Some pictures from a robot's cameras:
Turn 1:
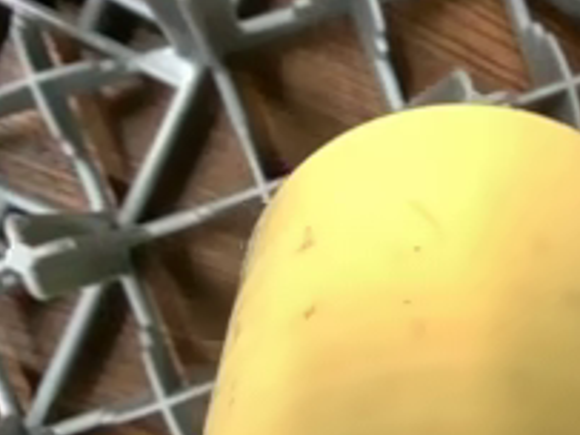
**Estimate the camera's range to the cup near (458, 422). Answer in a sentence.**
The picture puts the cup near (458, 422) at a depth of 8 cm.

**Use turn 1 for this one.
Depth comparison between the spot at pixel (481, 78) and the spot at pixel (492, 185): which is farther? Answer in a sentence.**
Ranking the spot at pixel (481, 78) and the spot at pixel (492, 185) by depth, the farther comes out as the spot at pixel (481, 78).

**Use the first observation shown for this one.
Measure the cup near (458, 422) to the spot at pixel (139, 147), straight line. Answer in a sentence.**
The spot at pixel (139, 147) lies at a distance from the cup near (458, 422) of about 17 cm.

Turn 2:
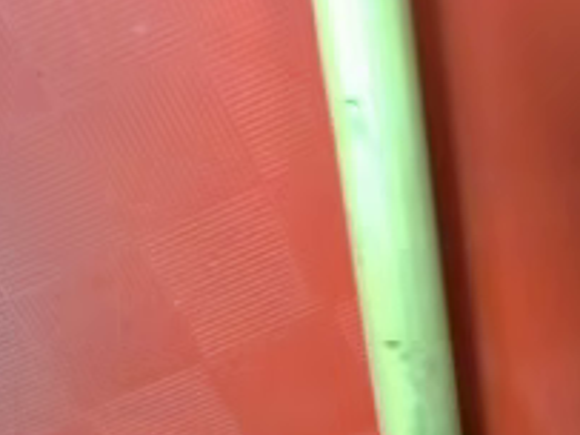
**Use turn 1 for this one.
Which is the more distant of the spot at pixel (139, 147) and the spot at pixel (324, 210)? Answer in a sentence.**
Of the two, the spot at pixel (139, 147) and the spot at pixel (324, 210), the farther is the spot at pixel (139, 147).

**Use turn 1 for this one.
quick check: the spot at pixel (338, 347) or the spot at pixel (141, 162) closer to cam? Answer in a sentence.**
Comparing the spot at pixel (338, 347) and the spot at pixel (141, 162), the smaller distance from the camera belongs to the spot at pixel (338, 347).

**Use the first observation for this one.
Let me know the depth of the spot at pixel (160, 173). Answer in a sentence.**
The spot at pixel (160, 173) has a depth from the camera of 23 cm.

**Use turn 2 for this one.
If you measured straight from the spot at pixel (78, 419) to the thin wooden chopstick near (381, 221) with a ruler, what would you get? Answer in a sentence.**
The straight-line distance between the spot at pixel (78, 419) and the thin wooden chopstick near (381, 221) is 3 cm.

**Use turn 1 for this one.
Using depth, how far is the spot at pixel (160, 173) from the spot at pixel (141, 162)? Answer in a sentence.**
The estimated distance from the spot at pixel (141, 162) to the spot at pixel (160, 173) is 1 cm.

